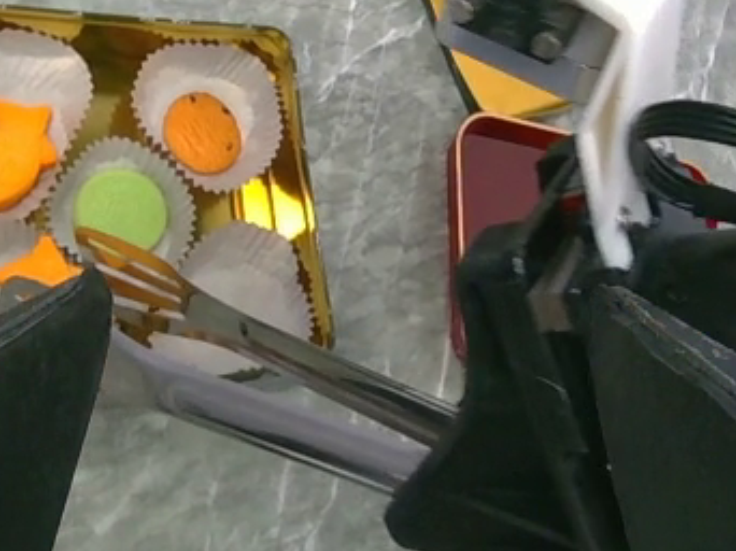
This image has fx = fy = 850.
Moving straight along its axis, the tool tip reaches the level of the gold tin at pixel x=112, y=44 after 9.1 inches.
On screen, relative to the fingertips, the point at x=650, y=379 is lower.
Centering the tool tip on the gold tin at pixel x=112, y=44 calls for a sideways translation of 5.0 inches to the left.
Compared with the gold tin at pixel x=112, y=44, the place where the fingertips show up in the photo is lower.
